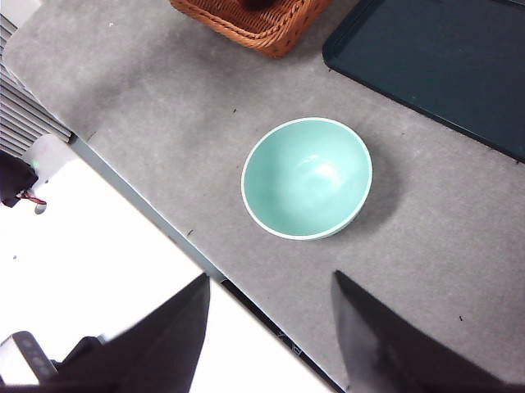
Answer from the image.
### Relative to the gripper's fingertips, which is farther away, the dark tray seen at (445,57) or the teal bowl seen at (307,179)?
the dark tray

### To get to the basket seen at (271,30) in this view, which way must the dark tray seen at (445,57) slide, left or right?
left

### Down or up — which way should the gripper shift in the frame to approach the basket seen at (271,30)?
up

